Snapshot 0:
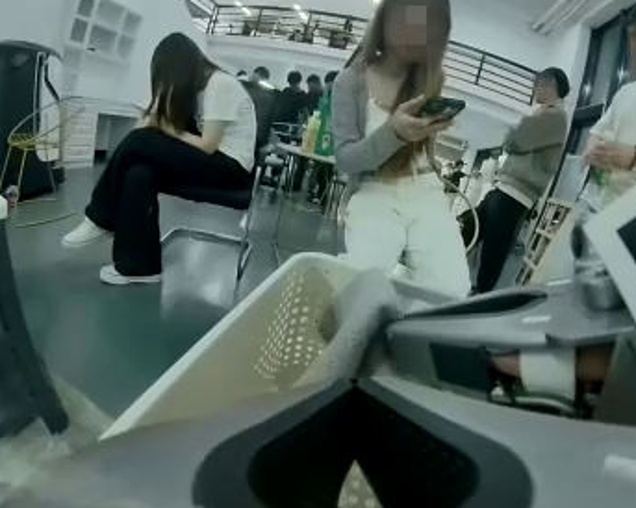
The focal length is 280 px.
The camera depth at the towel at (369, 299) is one hundred sixty-seven millimetres.
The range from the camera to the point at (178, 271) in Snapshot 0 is one thousand two hundred ninety-nine millimetres.
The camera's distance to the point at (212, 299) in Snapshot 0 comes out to one thousand one hundred eighty-five millimetres.
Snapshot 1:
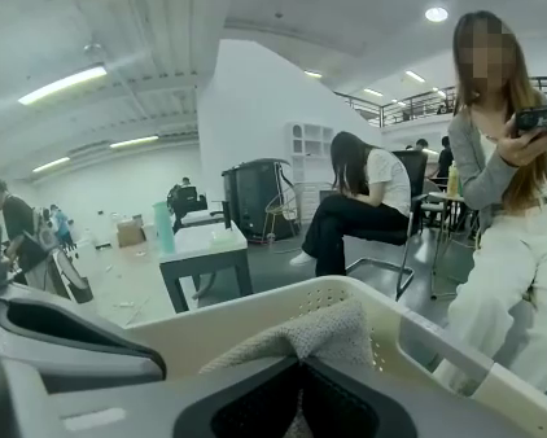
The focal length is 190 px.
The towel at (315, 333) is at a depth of ninety-three millimetres.
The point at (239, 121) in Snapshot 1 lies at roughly three thousand two hundred thirty-four millimetres from the camera.
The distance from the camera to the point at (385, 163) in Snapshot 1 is one thousand twenty-seven millimetres.
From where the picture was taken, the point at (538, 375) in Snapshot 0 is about eighty millimetres away.
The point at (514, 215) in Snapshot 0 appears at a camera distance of one thousand three hundred seventy-nine millimetres.
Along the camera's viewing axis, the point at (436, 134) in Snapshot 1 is four thousand one hundred fifty-seven millimetres out.
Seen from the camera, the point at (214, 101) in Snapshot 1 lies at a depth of two thousand five hundred ninety-eight millimetres.
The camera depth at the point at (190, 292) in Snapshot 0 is one thousand one hundred eighty-nine millimetres.
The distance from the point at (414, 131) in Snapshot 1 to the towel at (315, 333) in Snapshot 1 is six thousand six hundred ninety-four millimetres.
